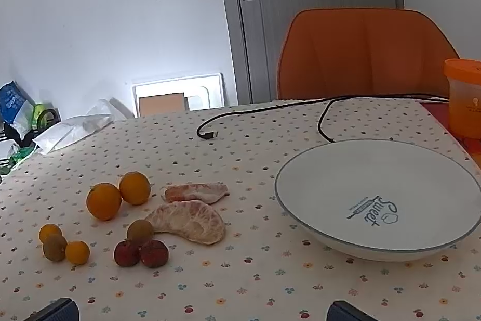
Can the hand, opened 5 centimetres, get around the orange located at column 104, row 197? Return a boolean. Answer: True
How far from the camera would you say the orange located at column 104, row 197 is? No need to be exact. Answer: Roughly 42 centimetres
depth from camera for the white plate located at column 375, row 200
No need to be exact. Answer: Roughly 37 centimetres
